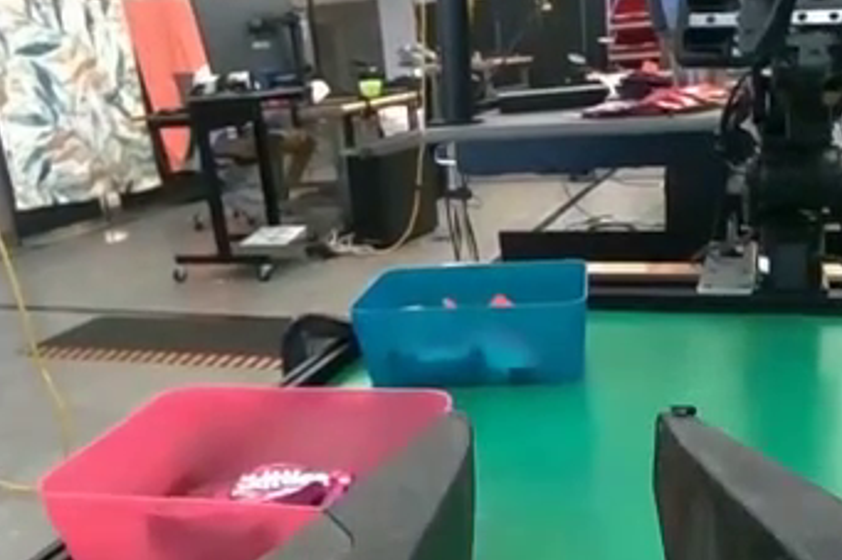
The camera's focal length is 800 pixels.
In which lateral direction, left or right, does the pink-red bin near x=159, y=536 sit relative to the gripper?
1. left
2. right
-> 1.
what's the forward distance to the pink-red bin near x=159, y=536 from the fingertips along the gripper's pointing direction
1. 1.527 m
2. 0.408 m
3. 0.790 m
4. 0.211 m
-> 4.
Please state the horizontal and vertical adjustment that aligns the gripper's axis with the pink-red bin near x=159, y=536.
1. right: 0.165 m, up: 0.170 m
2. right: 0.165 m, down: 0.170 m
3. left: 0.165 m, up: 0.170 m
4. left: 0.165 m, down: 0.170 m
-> 4.
